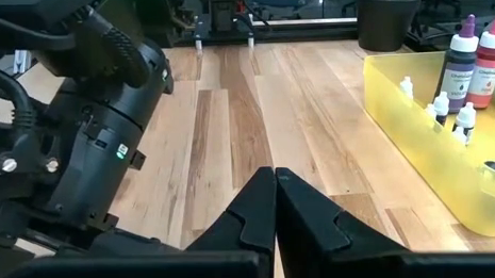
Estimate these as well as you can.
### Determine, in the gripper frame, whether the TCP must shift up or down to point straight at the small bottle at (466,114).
down

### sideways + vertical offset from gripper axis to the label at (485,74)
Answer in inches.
right by 11.5 inches, down by 1.5 inches

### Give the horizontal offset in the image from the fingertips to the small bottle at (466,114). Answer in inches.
right by 9.0 inches

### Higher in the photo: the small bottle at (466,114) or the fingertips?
the small bottle at (466,114)

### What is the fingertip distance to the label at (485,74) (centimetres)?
roughly 43.9 centimetres

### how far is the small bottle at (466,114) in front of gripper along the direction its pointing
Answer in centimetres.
roughly 25.0 centimetres

